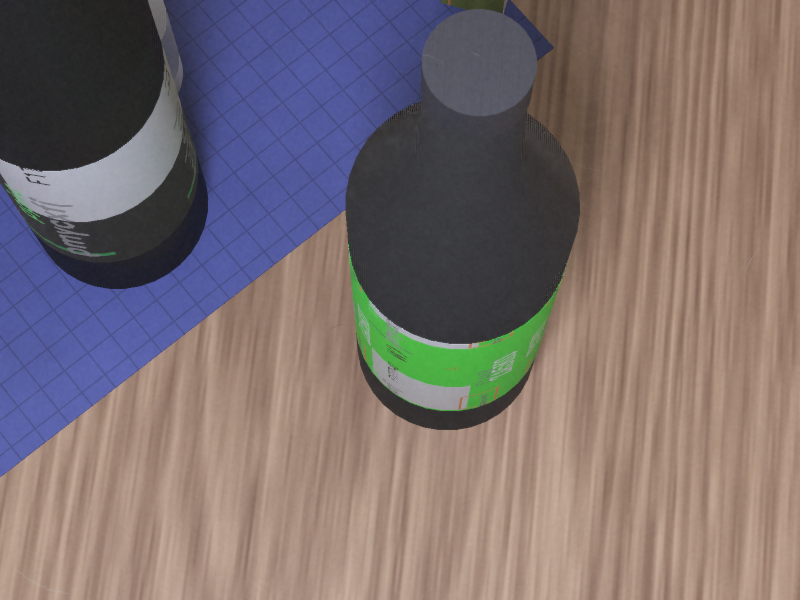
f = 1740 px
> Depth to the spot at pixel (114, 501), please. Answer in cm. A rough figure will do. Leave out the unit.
72
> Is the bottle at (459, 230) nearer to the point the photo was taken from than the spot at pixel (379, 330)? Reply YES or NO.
YES
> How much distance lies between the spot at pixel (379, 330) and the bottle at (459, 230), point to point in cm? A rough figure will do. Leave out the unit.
10
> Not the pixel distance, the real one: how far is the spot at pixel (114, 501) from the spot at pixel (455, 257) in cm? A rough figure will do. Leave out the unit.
26
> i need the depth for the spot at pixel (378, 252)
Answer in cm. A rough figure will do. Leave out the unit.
55
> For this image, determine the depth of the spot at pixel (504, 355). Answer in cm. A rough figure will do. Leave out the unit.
62
